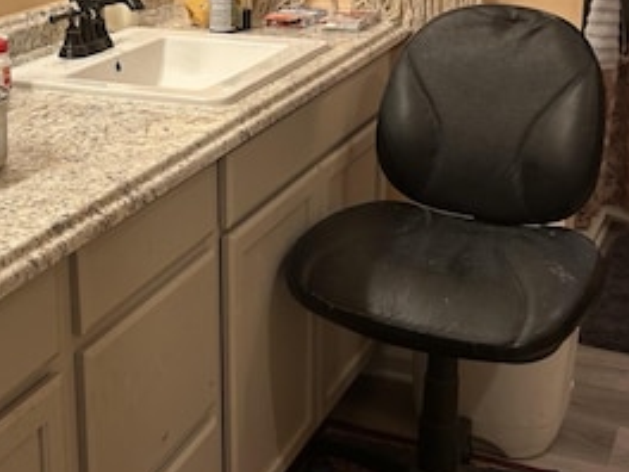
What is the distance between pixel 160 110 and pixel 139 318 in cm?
43

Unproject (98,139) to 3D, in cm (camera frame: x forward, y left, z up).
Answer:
(184, 34, 15)

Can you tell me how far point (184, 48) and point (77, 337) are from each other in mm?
1126

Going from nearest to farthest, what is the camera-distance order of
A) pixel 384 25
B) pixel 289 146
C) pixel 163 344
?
pixel 163 344
pixel 289 146
pixel 384 25

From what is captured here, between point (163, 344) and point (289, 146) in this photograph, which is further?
point (289, 146)

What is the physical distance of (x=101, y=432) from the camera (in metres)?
1.69

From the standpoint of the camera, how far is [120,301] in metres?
1.69

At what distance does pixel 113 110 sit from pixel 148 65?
53 centimetres

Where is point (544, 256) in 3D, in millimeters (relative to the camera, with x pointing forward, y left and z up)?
(2279, -416, -35)

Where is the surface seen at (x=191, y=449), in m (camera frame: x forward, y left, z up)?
(2.00, 0.20, -0.35)

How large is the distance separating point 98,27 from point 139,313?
2.84 ft

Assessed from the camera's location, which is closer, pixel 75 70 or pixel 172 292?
pixel 172 292

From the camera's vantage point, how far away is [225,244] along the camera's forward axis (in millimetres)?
2023

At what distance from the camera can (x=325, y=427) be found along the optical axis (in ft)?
9.24

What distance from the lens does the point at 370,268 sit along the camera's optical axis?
87.2 inches

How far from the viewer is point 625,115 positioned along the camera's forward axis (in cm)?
398

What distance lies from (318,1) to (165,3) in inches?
14.7

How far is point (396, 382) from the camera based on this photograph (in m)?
3.05

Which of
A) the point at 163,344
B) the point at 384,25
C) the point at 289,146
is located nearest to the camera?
the point at 163,344

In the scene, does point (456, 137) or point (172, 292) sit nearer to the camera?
point (172, 292)

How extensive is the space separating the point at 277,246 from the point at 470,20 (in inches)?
23.8

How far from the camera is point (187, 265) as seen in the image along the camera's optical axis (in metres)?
1.89

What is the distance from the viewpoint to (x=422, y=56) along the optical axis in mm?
2424
